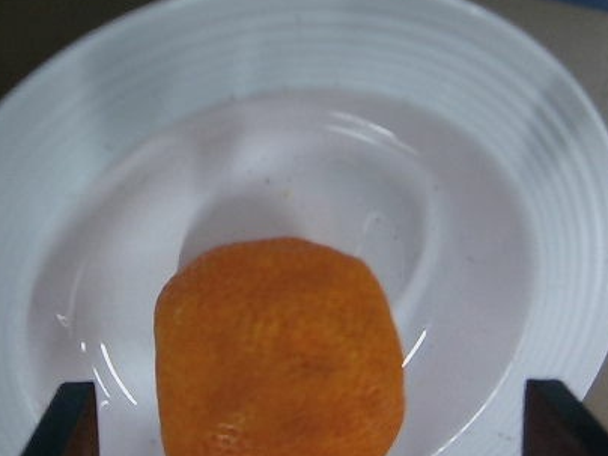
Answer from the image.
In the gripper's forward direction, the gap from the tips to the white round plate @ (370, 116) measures 4.4 centimeters.
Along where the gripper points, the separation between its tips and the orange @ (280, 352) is 1.6 centimeters.
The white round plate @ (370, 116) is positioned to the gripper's right.
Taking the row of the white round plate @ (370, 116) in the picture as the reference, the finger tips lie below it.
